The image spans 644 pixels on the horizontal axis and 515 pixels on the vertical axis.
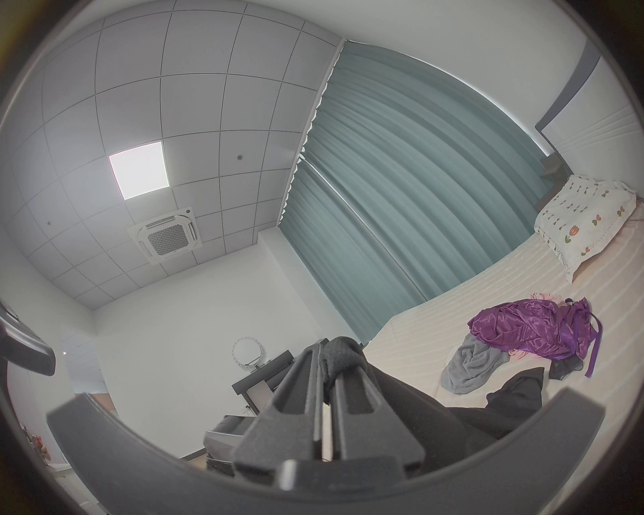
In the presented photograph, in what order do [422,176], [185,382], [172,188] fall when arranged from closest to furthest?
[422,176] < [172,188] < [185,382]

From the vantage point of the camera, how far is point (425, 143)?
1.18 meters

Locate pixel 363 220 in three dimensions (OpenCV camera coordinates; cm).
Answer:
(49.0, -43.7, 199.9)

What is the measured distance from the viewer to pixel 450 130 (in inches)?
39.12

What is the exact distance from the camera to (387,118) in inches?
51.88

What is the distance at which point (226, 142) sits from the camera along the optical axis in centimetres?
158.3

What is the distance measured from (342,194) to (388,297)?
1.42m

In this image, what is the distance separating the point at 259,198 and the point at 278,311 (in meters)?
1.99

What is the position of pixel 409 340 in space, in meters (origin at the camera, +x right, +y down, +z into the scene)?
(0.560, 0.529, 0.974)

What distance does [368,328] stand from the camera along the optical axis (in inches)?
102.86

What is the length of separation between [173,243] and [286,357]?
241.4cm

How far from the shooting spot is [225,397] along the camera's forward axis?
2007 millimetres

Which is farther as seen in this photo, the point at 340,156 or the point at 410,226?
the point at 340,156

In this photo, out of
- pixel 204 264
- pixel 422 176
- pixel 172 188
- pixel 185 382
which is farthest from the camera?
pixel 204 264

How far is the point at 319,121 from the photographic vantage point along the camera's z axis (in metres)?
1.89

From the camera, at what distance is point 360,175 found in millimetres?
1798

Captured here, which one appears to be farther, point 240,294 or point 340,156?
point 240,294

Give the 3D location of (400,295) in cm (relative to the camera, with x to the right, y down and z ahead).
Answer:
(94.5, 44.8, 195.5)

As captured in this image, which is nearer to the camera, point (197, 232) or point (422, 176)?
point (422, 176)

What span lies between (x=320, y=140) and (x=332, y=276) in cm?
201.6

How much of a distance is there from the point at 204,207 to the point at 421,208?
2.65m

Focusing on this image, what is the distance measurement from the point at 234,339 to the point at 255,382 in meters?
0.82

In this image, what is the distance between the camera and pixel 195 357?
84.45 inches
